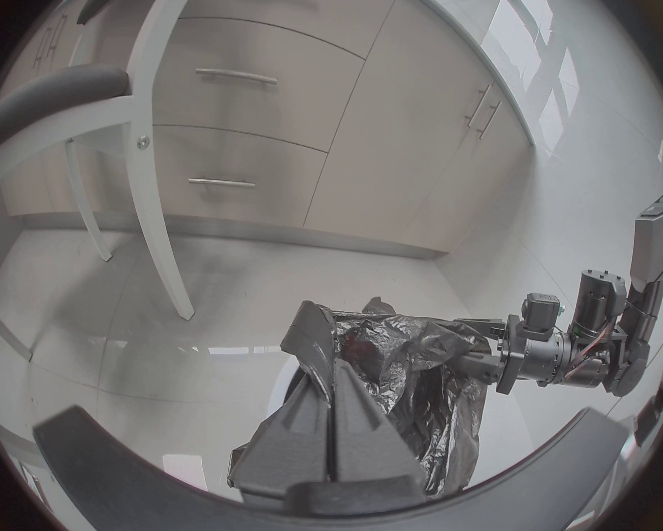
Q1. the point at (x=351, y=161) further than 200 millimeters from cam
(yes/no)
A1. Yes

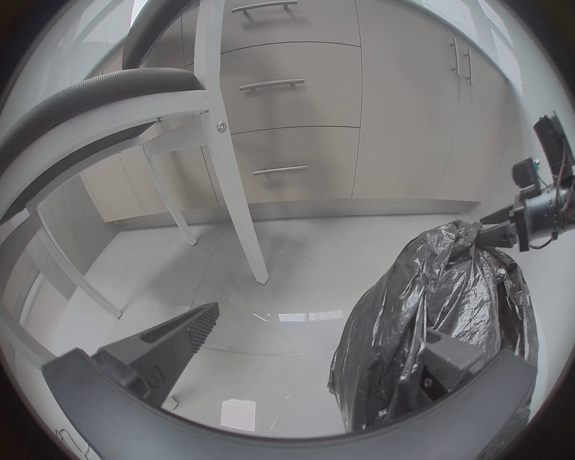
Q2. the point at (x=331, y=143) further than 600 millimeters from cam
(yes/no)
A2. No

